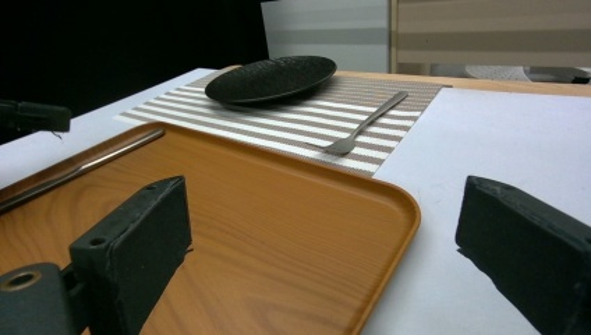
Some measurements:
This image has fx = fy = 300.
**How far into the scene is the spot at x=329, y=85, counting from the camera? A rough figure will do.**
46 cm

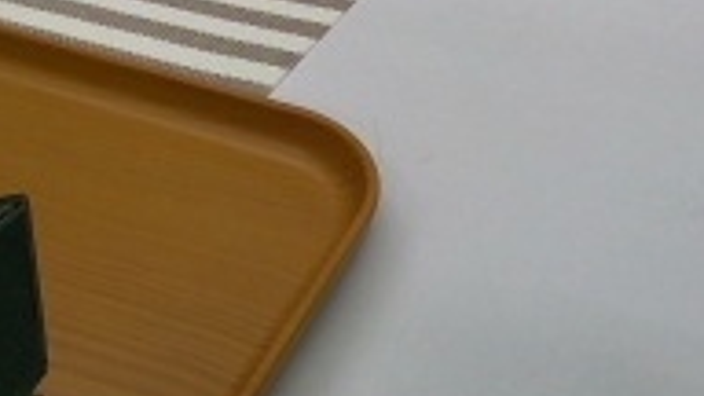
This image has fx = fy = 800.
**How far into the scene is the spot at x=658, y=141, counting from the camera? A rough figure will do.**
24 cm

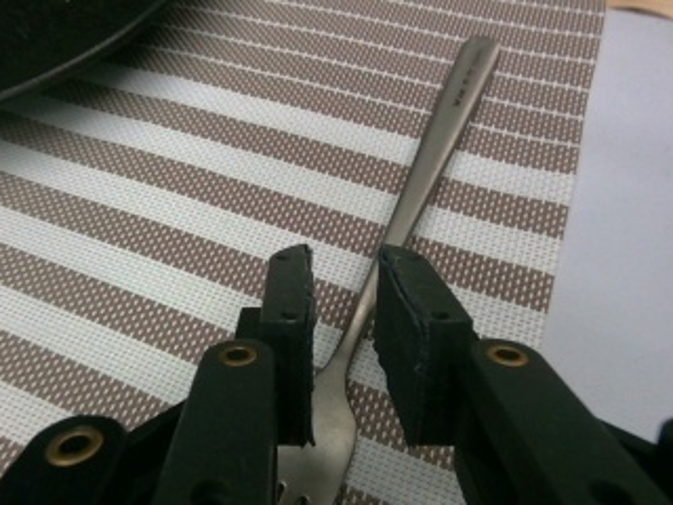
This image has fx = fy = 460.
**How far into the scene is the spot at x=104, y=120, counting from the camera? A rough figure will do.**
15 cm

